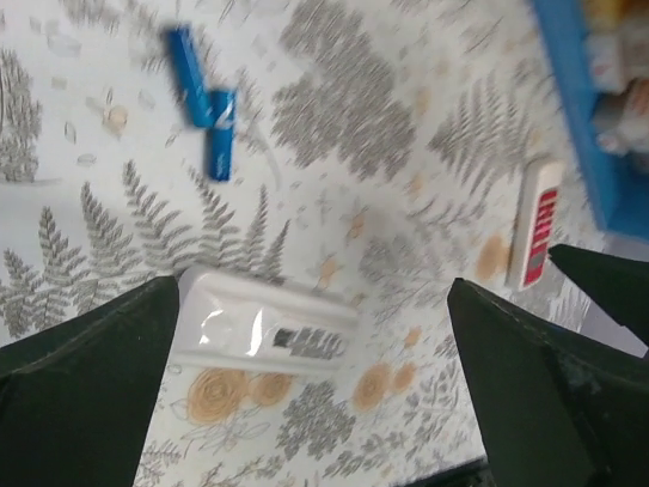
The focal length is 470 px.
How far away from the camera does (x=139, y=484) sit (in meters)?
0.249

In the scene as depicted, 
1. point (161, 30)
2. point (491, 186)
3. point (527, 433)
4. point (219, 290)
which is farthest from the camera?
point (491, 186)

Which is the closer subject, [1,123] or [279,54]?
[1,123]

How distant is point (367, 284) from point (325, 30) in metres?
0.168

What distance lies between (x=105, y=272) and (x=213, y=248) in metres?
0.053

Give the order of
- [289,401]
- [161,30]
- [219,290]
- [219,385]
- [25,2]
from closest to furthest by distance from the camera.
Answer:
[25,2] < [161,30] < [219,290] < [219,385] < [289,401]

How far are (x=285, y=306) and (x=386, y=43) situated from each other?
0.545 feet

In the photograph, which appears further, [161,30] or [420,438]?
[420,438]

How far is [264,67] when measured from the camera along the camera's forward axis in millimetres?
228

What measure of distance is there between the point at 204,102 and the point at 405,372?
0.289 m

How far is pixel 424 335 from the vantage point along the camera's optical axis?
0.406m

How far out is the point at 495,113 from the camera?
1.249ft

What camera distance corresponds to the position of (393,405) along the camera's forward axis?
0.404 metres

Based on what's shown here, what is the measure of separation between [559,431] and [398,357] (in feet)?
1.010

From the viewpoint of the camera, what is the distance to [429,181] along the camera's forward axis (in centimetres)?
34.6

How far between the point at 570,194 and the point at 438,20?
0.326 meters

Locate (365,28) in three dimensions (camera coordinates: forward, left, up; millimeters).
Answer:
(264, -23, 122)

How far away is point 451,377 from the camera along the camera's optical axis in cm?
46.4

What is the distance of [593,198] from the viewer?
22.66 inches

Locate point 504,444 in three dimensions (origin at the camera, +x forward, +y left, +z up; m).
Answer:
(0.109, -0.042, -0.046)

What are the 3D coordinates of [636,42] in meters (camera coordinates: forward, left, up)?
(0.401, -0.270, 0.174)

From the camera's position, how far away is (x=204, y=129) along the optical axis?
21.6cm

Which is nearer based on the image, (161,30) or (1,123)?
(1,123)
